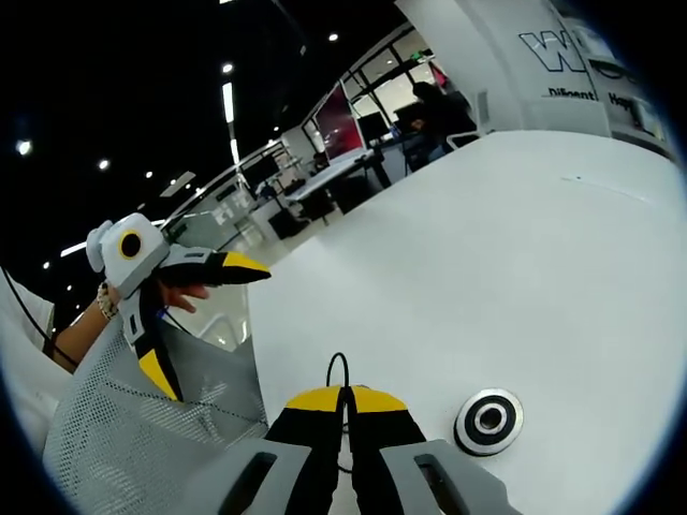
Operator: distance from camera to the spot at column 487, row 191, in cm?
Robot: 32.4 cm
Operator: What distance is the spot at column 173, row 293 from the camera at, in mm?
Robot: 214 mm
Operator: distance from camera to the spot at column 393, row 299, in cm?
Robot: 23.9 cm
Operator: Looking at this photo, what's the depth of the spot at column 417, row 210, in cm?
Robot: 39.1 cm
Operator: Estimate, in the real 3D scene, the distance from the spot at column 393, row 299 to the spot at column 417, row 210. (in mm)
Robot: 223 mm
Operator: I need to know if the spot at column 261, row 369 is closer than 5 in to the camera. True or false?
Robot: False
